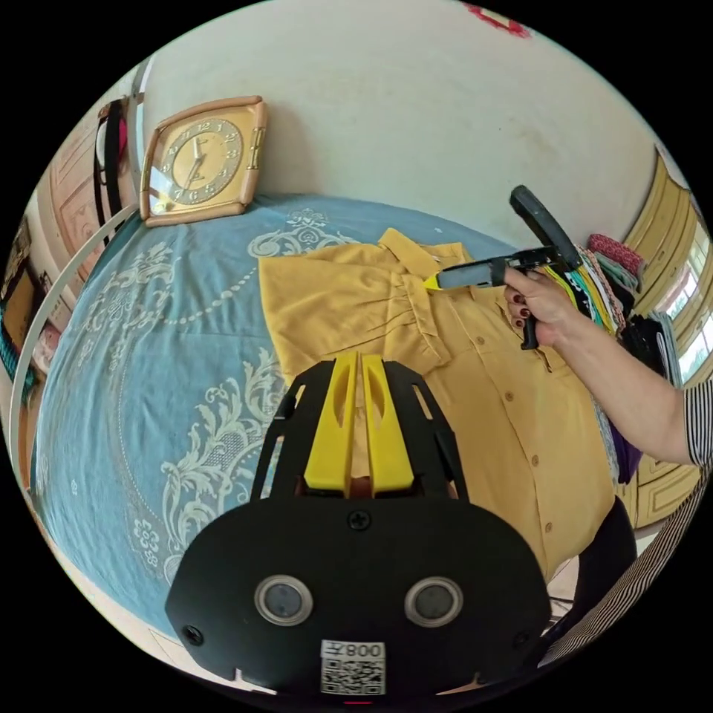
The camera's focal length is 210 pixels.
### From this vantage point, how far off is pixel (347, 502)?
Approx. 2.0 in.

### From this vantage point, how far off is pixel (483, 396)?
Approx. 9.5 in.

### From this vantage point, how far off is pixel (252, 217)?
Approx. 14.3 in.

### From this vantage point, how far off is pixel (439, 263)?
Approx. 14.9 in.

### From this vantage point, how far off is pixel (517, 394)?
Approx. 9.8 in.

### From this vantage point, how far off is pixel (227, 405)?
Approx. 7.1 in.

